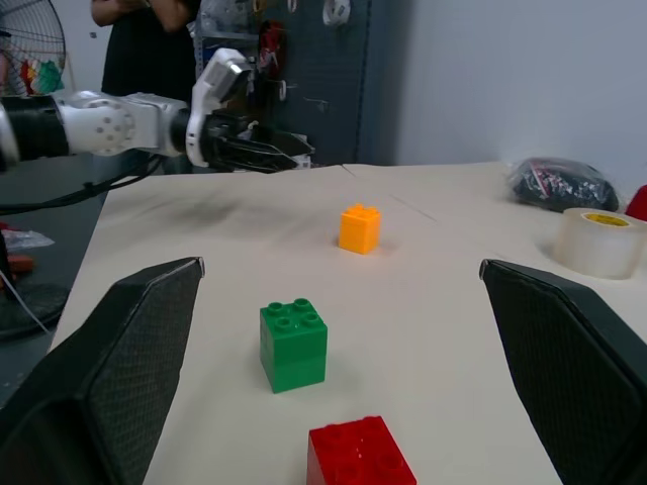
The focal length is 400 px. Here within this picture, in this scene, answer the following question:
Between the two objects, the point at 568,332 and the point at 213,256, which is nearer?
the point at 568,332

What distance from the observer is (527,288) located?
82 mm

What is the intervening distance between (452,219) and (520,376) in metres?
0.46

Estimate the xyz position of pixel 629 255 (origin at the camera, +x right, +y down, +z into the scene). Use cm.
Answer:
(29.6, 1.3, 37.6)

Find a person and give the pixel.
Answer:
(143, 41)

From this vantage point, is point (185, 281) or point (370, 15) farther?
point (370, 15)

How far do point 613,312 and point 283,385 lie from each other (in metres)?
0.18

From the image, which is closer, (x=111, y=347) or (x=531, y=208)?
(x=111, y=347)

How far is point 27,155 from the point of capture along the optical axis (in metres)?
0.35

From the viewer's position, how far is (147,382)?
0.225 feet

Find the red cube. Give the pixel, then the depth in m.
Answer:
(362, 455), 0.145 m

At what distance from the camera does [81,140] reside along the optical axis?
0.37 metres

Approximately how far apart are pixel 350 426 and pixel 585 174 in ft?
2.01

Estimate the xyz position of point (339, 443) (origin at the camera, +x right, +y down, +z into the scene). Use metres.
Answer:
(0.008, 0.076, 0.150)

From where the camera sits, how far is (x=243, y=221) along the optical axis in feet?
1.53

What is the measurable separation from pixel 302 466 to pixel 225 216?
0.34 metres

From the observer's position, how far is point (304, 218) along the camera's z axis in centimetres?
48.8

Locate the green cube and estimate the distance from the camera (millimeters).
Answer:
(294, 344), 216 millimeters

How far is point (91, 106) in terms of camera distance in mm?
367

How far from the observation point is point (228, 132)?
1.296 feet
